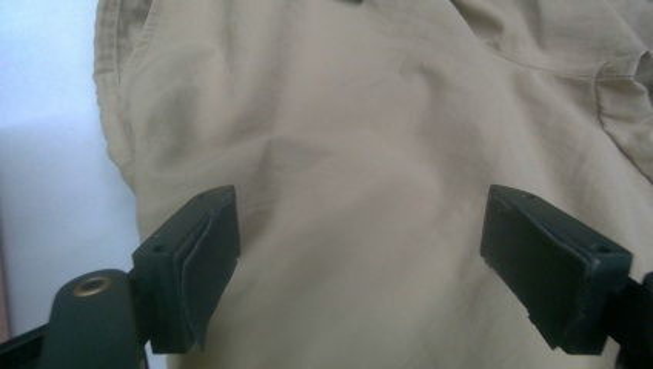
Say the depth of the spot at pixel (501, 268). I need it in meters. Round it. 0.09 m or so.
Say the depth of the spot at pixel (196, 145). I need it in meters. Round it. 0.18 m or so.
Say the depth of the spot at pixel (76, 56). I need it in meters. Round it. 0.20 m or so.
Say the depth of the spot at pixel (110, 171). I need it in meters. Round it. 0.17 m or so.
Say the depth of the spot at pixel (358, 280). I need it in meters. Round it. 0.15 m or so.
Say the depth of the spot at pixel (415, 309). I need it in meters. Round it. 0.15 m or so.
